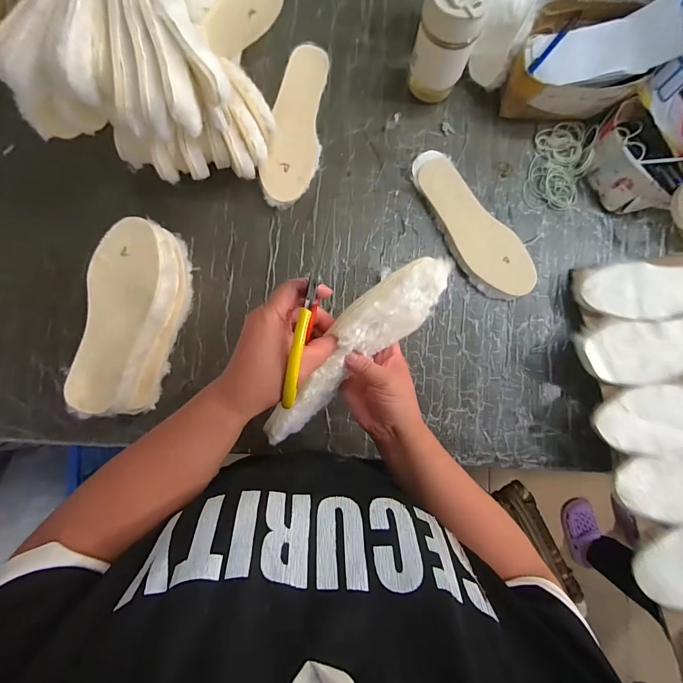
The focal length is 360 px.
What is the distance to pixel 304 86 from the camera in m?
0.571

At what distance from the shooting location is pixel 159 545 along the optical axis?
253 mm

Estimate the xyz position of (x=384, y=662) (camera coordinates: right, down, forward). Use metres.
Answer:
(0.024, 0.179, 0.201)

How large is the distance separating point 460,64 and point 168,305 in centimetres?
55.5

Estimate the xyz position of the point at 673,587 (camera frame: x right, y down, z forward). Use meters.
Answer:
(0.396, 0.294, 0.430)

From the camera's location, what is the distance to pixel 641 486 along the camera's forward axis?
1.535 feet

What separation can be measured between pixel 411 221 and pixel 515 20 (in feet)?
0.963

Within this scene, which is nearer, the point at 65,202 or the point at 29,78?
the point at 29,78

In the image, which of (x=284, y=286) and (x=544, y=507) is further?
(x=544, y=507)

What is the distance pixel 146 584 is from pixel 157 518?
7.6 centimetres

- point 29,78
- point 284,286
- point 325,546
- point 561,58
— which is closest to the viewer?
point 325,546

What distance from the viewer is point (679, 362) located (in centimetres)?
49.8

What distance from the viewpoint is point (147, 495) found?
29.7 cm

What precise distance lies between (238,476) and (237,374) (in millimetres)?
91

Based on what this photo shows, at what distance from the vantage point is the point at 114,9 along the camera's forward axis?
0.347 meters

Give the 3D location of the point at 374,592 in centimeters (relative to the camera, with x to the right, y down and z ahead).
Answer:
(2.1, 16.4, 23.5)

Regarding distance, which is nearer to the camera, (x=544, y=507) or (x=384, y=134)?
(x=384, y=134)

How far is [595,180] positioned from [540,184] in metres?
0.084

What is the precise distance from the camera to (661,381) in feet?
1.632

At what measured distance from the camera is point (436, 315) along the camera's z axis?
1.870ft

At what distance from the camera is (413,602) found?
0.754 feet

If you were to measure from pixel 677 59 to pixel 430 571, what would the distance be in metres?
0.729

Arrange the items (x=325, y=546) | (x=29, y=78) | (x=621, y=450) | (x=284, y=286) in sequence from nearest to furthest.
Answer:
1. (x=325, y=546)
2. (x=284, y=286)
3. (x=29, y=78)
4. (x=621, y=450)
